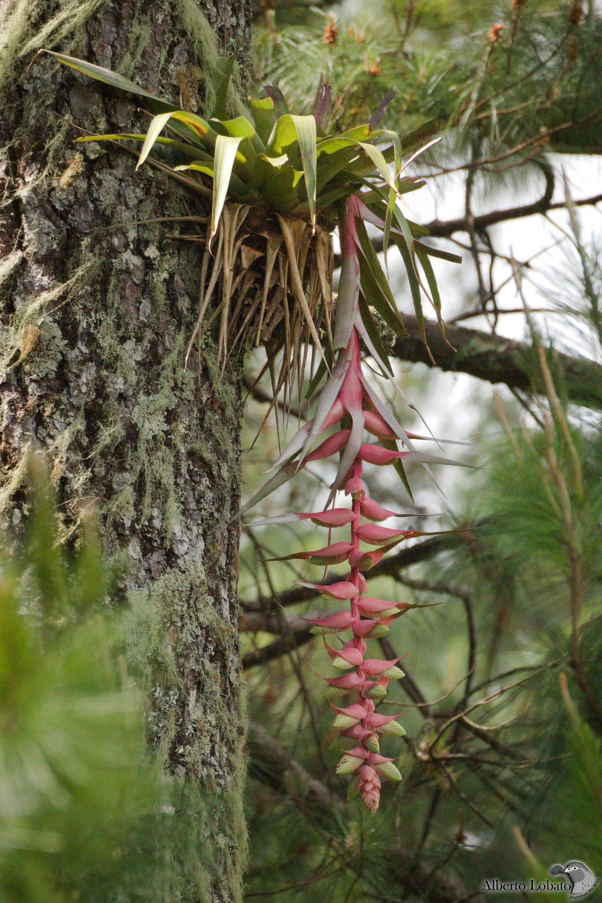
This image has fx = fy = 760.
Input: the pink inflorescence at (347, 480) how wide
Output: ~191 mm.
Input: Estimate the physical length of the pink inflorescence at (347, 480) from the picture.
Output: ~707 mm.
